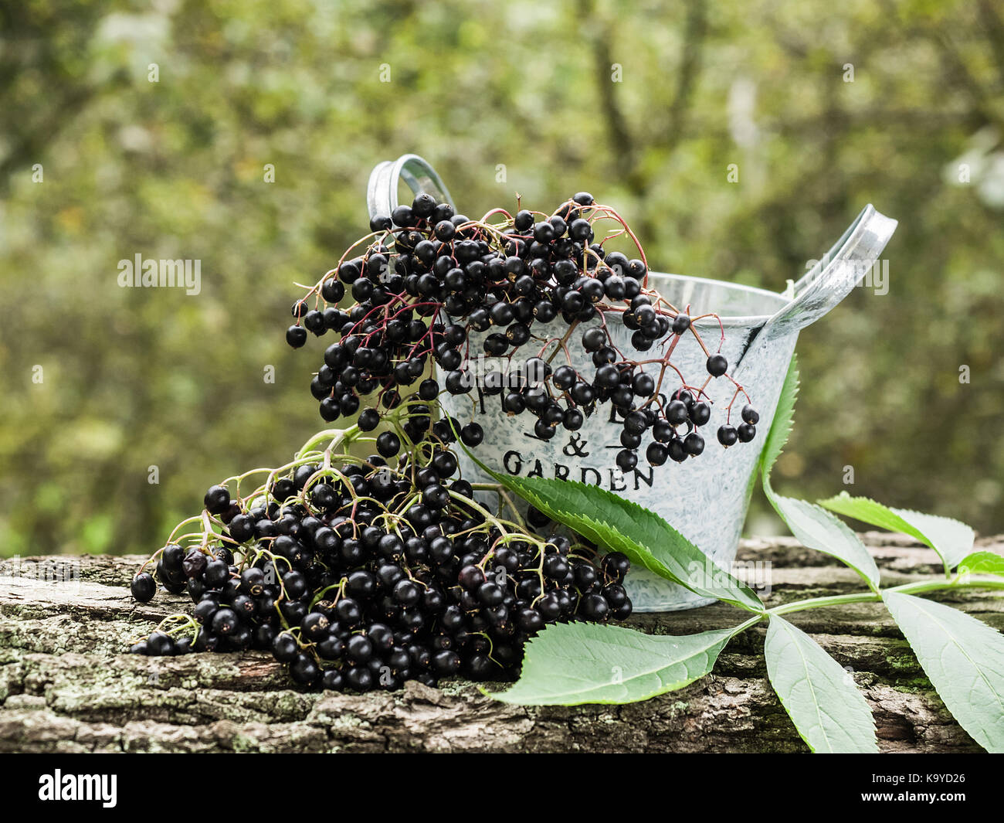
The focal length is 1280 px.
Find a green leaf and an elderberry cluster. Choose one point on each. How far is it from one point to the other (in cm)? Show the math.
Green leaf: pixel (631, 534), depth: about 37.1 cm
Elderberry cluster: pixel (375, 575), depth: about 35.2 cm
Gap across the image: about 7.3 cm
Depth gap = 37.1 - 35.2 = 1.9 cm
Distance = sqrt(gap across the image^2 + depth gap^2) = sqrt(7.3^2 + 1.9^2) = 7.5 cm
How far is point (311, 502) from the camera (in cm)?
36.7
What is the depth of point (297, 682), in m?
0.34
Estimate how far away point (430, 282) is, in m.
0.36
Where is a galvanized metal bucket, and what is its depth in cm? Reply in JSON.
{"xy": [749, 355], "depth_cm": 37.7}
